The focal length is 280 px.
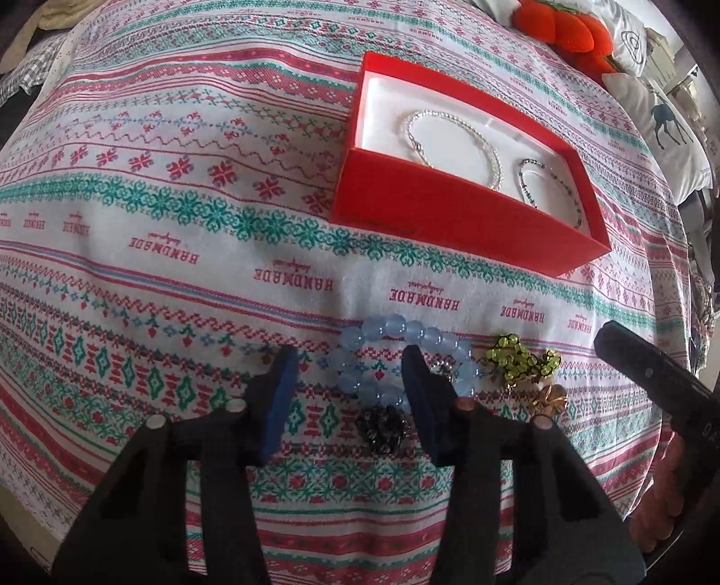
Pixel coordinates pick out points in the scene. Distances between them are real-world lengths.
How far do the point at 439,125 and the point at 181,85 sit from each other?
183mm

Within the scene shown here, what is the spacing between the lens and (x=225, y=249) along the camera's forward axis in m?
0.13

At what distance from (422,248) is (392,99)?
0.294 ft

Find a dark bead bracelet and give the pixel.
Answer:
(553, 189)

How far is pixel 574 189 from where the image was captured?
0.15 metres

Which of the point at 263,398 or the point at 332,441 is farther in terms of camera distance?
the point at 332,441

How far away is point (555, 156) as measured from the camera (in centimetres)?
15.4

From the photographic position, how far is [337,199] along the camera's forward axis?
0.13 meters

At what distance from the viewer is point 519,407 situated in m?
0.14

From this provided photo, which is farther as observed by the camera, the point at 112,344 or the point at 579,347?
the point at 579,347

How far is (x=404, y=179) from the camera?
10.6 cm

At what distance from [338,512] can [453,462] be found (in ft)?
0.25

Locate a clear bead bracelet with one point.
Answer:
(450, 139)

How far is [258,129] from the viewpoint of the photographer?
0.479 feet

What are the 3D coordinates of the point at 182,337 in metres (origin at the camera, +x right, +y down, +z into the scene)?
(-0.077, 0.024, 0.110)

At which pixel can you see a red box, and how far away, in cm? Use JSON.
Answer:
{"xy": [450, 211], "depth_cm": 12.2}

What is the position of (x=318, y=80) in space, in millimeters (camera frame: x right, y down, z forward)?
(-23, -160, 173)

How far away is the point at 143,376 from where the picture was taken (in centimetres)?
10.4

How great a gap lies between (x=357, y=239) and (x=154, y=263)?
107 millimetres

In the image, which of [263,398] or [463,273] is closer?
[263,398]

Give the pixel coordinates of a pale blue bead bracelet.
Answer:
[391,333]
